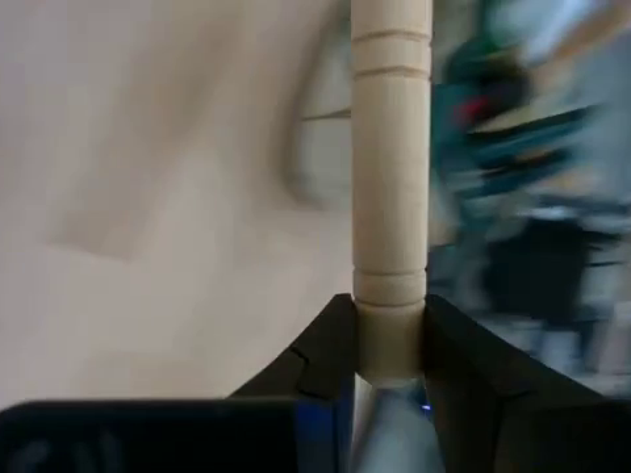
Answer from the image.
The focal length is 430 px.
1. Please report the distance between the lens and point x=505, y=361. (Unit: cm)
About 6.7 centimeters.
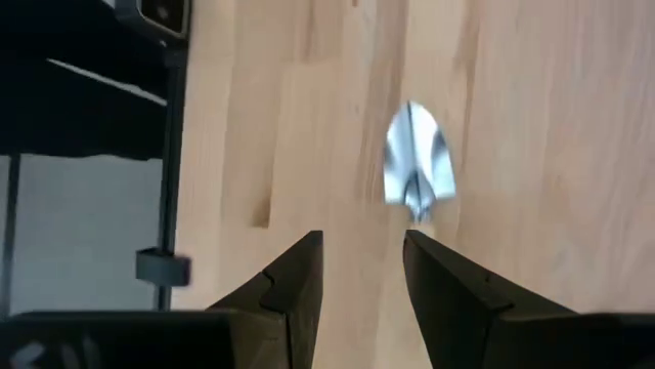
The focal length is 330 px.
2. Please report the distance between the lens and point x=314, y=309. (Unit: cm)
About 8.7 centimeters.
